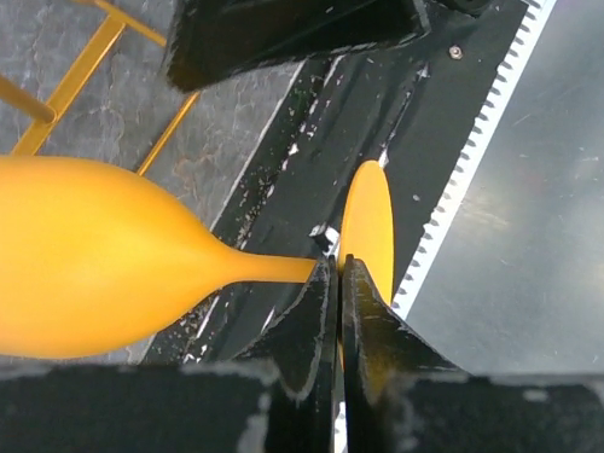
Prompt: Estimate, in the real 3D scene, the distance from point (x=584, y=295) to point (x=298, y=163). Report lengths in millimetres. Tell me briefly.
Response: The 3D distance between point (x=584, y=295) and point (x=298, y=163) comes to 238 millimeters.

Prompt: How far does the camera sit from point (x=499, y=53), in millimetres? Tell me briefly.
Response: Point (x=499, y=53) appears at a camera distance of 374 millimeters.

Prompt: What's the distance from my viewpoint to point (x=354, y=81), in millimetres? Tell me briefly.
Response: The distance between the lens and point (x=354, y=81) is 371 millimeters.

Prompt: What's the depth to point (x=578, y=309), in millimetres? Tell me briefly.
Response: The depth at point (x=578, y=309) is 382 millimeters.

